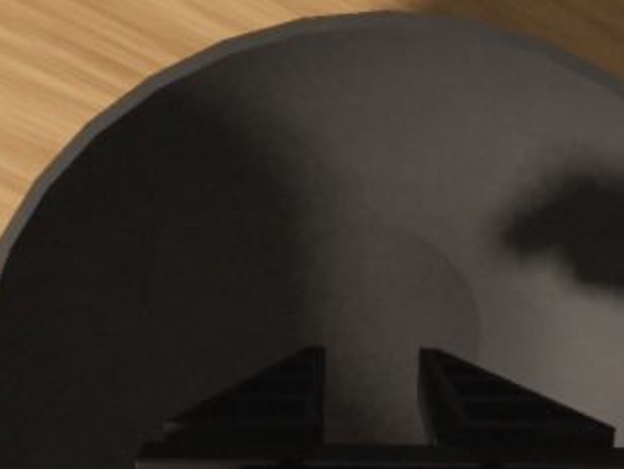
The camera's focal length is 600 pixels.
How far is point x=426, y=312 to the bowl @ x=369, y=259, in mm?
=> 26 mm
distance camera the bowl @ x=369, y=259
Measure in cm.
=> 18.5 cm
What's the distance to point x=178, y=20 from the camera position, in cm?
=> 17.0 cm
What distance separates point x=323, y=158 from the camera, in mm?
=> 170 mm
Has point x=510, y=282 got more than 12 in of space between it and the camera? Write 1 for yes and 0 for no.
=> 0
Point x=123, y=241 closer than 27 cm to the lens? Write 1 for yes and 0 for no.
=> 1
